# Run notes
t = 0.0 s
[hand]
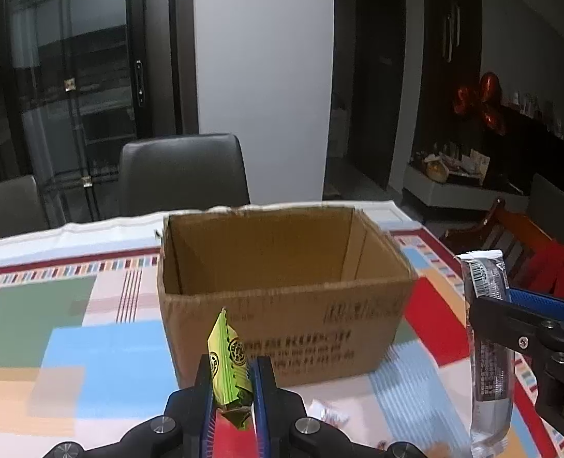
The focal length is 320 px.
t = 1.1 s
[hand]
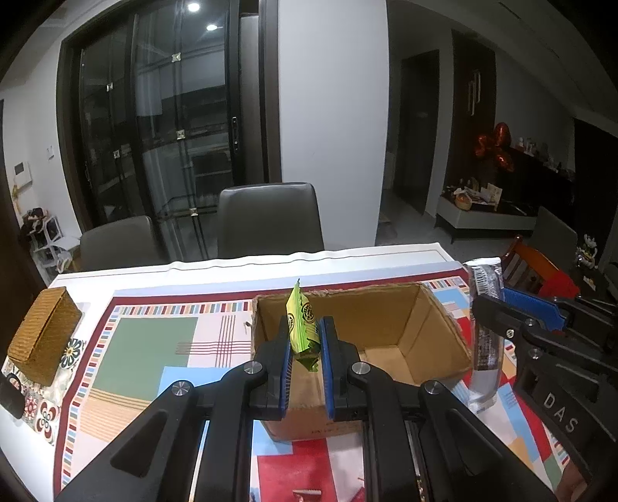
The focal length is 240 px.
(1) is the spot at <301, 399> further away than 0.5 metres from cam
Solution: No.
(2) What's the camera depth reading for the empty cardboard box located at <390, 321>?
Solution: Approximately 0.337 metres.
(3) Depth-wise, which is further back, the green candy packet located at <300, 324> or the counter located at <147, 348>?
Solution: The counter.
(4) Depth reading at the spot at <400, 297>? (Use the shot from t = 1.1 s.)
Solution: Approximately 0.310 metres.
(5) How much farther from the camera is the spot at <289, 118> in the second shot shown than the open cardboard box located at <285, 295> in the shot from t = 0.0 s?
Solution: 0.804 metres.
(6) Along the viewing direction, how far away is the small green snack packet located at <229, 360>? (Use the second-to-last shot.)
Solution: Approximately 0.093 metres.
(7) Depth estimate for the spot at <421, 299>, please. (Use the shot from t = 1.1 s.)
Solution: Approximately 0.303 metres.
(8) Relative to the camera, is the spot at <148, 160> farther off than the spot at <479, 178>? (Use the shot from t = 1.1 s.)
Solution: No.
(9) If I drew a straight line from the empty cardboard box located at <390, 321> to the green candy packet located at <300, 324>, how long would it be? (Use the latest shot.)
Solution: Approximately 0.277 metres.
